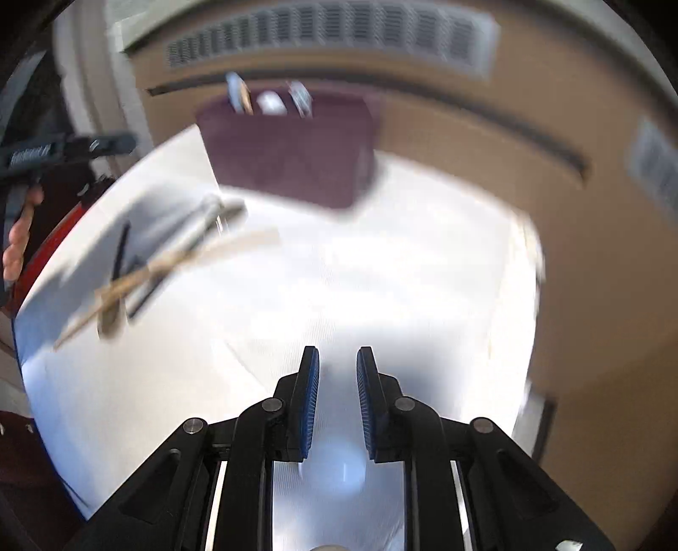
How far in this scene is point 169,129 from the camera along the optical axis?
1.545 feet

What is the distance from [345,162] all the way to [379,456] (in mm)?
202

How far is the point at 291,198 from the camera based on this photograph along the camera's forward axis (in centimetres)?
25.5

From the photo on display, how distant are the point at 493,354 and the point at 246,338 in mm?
184

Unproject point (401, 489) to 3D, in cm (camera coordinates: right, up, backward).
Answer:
(4.0, -12.5, -12.2)

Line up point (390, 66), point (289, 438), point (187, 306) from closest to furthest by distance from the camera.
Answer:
point (289, 438)
point (187, 306)
point (390, 66)

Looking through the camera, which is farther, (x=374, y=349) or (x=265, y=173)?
(x=265, y=173)

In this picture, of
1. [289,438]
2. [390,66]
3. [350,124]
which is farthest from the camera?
[390,66]

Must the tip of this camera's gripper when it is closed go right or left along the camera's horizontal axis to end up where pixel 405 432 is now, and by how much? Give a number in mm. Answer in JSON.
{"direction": "right", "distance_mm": 20}

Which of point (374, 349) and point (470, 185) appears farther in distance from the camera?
point (470, 185)

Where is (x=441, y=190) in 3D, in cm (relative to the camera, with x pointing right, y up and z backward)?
(12.5, 11.8, -28.3)

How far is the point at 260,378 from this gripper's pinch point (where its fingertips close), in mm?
69

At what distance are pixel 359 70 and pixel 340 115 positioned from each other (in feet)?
0.308

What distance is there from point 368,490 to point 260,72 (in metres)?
0.504

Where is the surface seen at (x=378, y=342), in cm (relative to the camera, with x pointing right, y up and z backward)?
(2.9, -3.9, -18.0)

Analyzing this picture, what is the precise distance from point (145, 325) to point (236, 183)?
0.181 m

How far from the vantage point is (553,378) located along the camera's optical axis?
0.451m

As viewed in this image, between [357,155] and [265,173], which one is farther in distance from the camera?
[265,173]

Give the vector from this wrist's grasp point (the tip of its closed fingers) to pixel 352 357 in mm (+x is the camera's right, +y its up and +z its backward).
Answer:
(9, -11, -45)

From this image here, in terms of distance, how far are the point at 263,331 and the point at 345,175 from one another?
0.143 m

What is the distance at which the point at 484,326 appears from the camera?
18.1cm

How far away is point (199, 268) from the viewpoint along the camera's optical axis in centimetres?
21.4

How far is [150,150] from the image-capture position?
551 mm

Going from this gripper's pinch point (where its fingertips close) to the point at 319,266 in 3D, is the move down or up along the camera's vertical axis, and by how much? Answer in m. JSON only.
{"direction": "up", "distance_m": 0.054}

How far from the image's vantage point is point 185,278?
0.209 metres

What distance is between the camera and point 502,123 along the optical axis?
0.208 meters

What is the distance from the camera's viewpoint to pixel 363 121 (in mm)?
166
